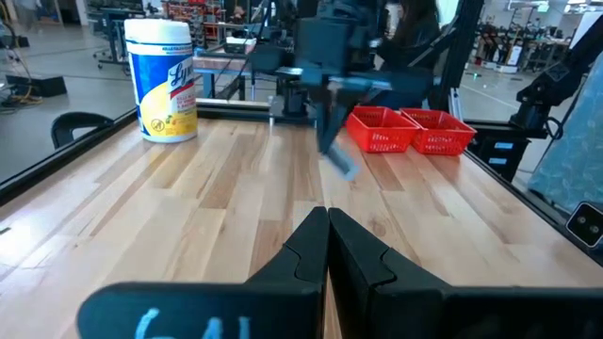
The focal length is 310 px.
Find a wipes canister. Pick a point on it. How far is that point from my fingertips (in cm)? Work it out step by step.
Where the fingertips would meet: at (332, 226), depth: about 11.0 cm
Wipes canister: at (157, 38), depth: about 50.1 cm
Forward = object depth - fingertip depth = 50.1 - 11.0 = 39.1 cm
Right of the fingertips: about -25.2 cm
Down from the fingertips: about -24.2 cm
Straight-line distance = sqrt(forward^2 + right^2 + down^2) = sqrt(39.1^2 + (-25.2)^2 + (-24.2)^2) = 52.4 cm
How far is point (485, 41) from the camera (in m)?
4.342
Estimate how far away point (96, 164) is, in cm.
49.1
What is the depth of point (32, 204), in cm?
38.4
